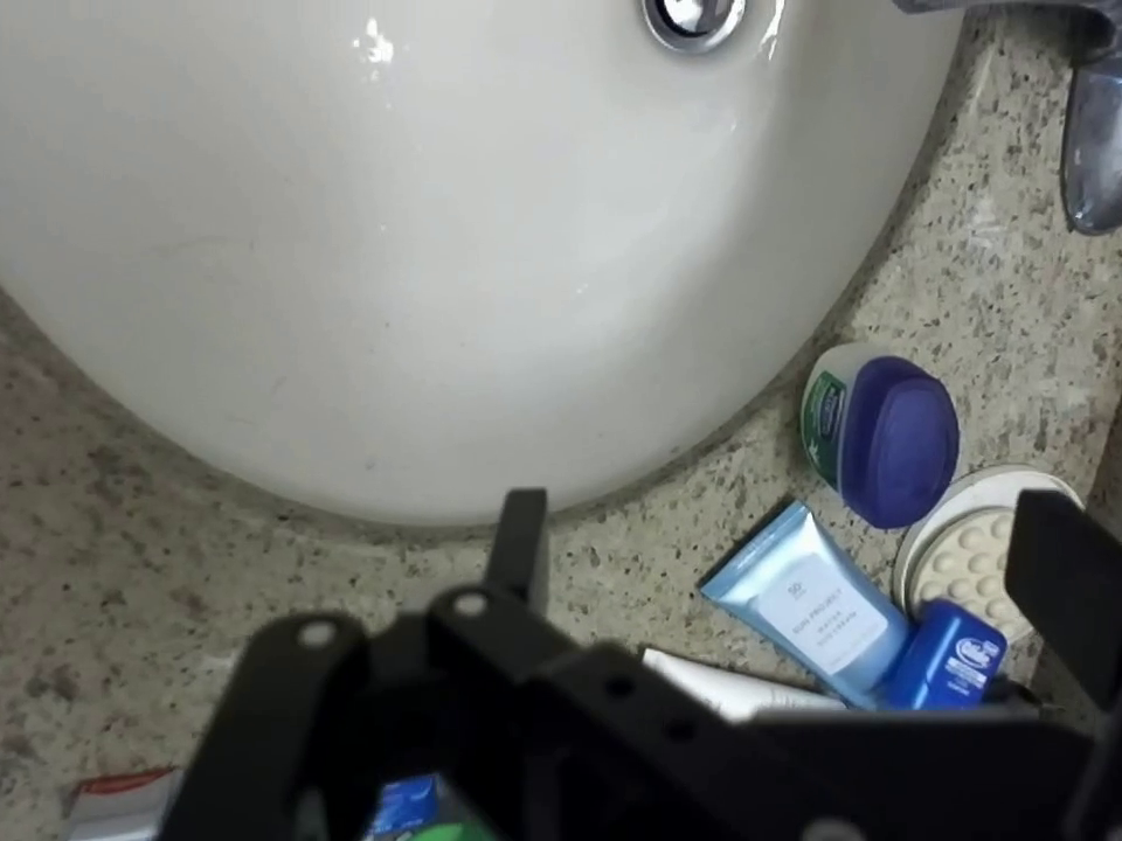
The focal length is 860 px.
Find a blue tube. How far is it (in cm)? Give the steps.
Position in the image: (818, 602)
Edges: (782, 651), (852, 560)
Apparent size = √((852 - 782)² + (651 - 560)²) = 115 px
Real size ≈ 4.7 cm
Depth = focal length · real size / apparent size = 860 · 4.7 / 115 = 35.1 cm
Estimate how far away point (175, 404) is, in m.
0.28
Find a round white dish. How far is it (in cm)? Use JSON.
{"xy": [970, 549], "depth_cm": 34.7}
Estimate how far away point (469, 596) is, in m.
0.12
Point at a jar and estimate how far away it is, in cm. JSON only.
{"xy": [898, 442], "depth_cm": 27.2}
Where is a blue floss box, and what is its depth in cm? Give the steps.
Position in the image: (947, 657)
Edges: (906, 649), (986, 691)
Apparent size = √((986 - 906)² + (691 - 649)²) = 90 px
Real size ≈ 3.7 cm
Depth = focal length · real size / apparent size = 860 · 3.7 / 90 = 35.4 cm
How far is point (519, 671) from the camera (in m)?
0.10
